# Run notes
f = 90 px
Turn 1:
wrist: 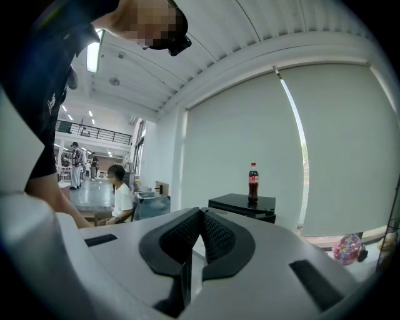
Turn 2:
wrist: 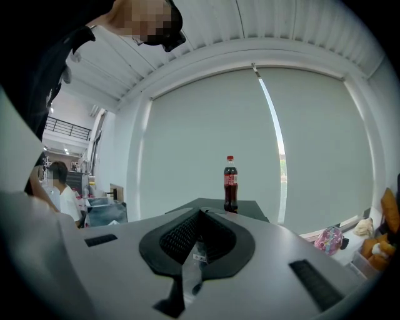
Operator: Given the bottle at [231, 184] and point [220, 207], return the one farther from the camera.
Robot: Point [220, 207]
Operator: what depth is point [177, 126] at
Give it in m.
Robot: 1.10 m
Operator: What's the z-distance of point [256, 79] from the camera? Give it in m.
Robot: 0.82 m
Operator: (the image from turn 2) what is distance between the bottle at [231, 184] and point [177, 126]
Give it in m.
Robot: 0.98 m
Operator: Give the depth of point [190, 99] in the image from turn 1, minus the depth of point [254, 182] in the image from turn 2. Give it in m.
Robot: 0.91 m
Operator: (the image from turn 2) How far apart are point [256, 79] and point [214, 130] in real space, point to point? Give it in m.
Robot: 0.85 m
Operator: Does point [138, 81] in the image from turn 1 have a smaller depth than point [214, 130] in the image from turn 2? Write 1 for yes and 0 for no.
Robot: 0
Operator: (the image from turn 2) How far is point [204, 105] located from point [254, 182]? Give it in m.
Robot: 0.96 m
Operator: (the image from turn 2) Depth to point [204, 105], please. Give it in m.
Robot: 1.00 m
